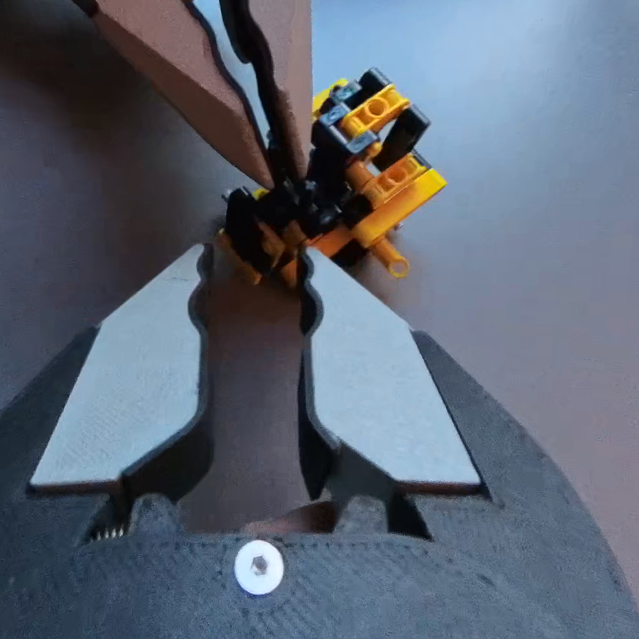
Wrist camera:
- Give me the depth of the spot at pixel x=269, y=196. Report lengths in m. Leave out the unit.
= 0.130
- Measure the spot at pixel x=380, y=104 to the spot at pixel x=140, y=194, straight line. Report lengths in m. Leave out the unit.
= 0.108
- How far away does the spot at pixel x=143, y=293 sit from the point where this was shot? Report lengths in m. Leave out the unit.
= 0.100
